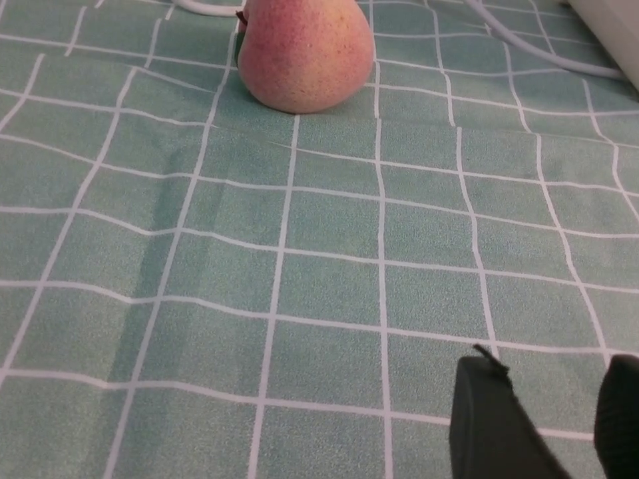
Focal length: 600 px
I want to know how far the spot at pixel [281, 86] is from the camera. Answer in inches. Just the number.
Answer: 12.5
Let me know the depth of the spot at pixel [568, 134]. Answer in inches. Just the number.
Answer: 14.5
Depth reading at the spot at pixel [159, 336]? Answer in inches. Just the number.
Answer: 8.8
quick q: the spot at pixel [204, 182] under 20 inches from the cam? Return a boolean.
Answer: True
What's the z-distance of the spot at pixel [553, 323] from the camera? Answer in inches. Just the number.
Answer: 10.2
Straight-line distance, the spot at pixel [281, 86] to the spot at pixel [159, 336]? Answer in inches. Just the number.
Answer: 6.1
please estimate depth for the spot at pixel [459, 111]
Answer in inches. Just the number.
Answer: 14.5
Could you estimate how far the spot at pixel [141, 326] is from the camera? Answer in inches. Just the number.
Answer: 8.9
